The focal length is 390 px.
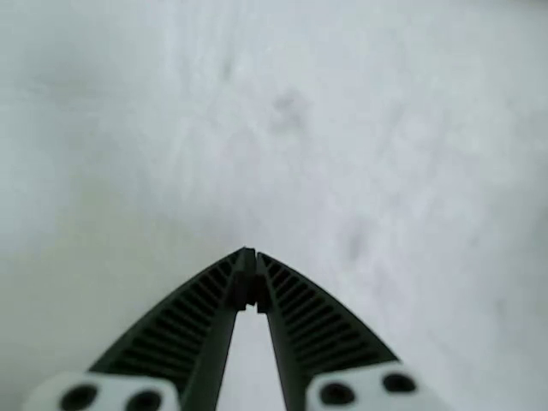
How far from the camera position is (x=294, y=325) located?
0.316ft

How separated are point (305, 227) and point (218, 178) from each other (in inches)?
1.63

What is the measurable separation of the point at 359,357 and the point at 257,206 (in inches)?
3.32

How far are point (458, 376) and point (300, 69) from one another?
0.135 metres

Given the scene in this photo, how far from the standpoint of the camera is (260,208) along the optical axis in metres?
0.158

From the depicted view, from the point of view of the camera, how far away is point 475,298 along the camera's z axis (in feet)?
0.478

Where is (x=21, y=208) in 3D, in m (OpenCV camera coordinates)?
(-0.109, 0.002, 0.167)

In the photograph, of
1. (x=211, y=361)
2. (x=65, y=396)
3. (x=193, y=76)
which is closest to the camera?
(x=65, y=396)

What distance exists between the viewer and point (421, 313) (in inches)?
5.78

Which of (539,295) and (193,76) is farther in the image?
(193,76)

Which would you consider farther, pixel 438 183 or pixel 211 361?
pixel 438 183

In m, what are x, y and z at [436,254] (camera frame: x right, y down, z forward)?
(0.063, 0.019, 0.149)

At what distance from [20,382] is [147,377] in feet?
0.387

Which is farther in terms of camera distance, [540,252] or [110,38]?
[110,38]

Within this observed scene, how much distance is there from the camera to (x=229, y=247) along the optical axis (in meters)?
0.157

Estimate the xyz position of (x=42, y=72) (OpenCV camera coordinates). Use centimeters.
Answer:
(-10.5, -6.0, 17.6)

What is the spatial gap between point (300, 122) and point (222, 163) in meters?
0.037

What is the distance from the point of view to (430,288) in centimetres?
14.8

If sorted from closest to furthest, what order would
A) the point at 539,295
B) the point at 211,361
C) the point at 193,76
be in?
the point at 211,361 → the point at 539,295 → the point at 193,76

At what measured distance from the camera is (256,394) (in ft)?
0.485

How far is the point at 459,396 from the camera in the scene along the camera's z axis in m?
0.141

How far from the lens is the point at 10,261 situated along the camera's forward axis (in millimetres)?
164

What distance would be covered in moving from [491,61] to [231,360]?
159 millimetres
